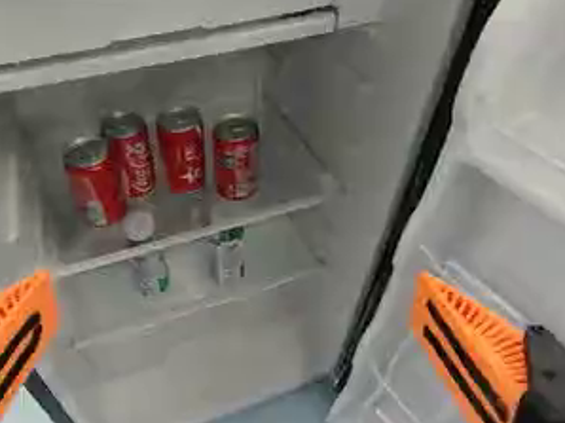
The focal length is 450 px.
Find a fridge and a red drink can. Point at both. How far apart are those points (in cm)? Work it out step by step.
Fridge: pixel (516, 46), depth ≈ 29.0 cm
Red drink can: pixel (181, 128), depth ≈ 54.1 cm
Gap in the image plane ≈ 24.6 cm
Depth gap = 54.1 - 29.0 = 25.1 cm
Straight-line distance = √(gap in the image plane² + depth gap²) = √(24.6² + 25.1²) = 35.1 cm
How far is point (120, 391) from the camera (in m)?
0.775
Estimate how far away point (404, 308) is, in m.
0.460
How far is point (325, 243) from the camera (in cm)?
70.1
